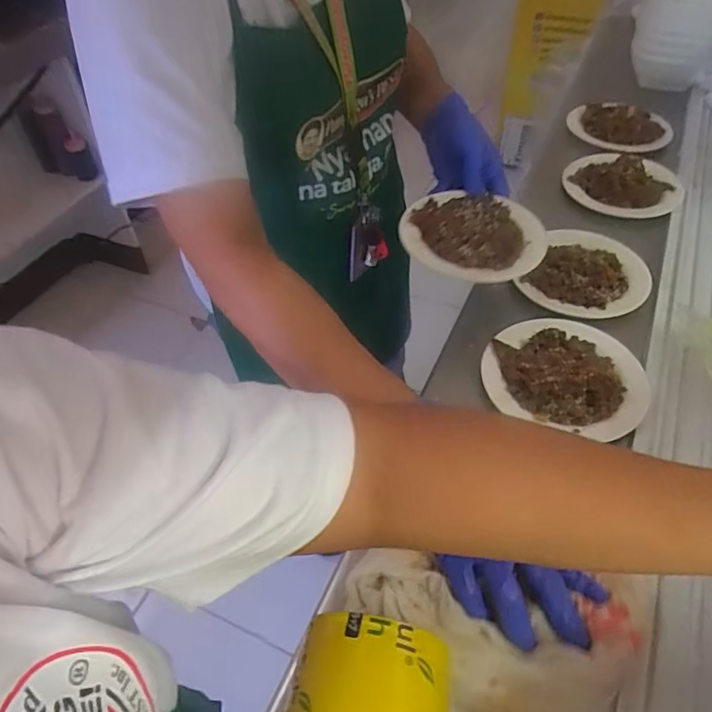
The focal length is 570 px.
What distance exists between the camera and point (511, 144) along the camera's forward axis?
2539 millimetres

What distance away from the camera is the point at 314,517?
259 millimetres

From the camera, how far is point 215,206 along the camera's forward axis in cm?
42.7

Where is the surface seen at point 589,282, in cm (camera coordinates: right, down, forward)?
(24.8, -7.8, 60.0)

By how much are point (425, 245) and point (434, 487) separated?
1.148 feet

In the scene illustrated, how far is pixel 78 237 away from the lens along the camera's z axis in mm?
1941

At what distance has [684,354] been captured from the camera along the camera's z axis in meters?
0.536

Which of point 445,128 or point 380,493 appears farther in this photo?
point 445,128

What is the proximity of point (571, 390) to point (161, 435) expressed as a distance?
0.391 meters

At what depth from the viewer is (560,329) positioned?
564 millimetres

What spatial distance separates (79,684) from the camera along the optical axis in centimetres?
20.5

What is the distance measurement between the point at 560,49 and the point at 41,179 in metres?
1.895

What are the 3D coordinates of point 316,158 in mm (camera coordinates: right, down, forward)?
(-43, -214, 614)

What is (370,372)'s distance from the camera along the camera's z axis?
17.22 inches

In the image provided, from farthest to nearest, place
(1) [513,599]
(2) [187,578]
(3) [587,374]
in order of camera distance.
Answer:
1. (3) [587,374]
2. (1) [513,599]
3. (2) [187,578]

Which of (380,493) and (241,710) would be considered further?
(241,710)

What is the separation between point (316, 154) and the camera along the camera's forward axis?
60.7 cm

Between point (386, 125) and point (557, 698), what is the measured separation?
23.99 inches

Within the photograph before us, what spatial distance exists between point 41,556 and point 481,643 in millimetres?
284

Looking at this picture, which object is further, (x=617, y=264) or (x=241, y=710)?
(x=617, y=264)

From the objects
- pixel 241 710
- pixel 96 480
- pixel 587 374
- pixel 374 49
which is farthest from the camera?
pixel 374 49

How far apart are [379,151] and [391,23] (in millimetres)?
226

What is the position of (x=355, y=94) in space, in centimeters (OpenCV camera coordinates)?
(0.0, -28.7, 62.2)
